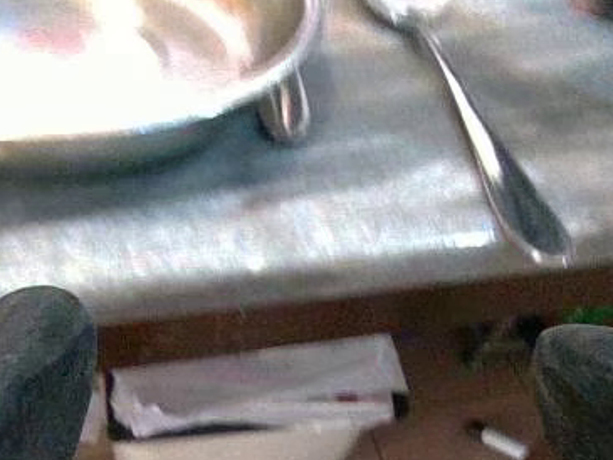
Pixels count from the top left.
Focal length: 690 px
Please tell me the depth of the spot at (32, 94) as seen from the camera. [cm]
Maybe 21.1 centimeters.
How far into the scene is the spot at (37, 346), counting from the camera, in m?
Roughly 0.077 meters.
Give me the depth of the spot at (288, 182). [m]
It's 0.204 meters away.
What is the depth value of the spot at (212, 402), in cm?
About 70.3 centimeters from the camera.
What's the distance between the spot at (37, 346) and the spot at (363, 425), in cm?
That's roughly 72.2 centimeters.
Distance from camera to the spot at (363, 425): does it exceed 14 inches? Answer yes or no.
yes
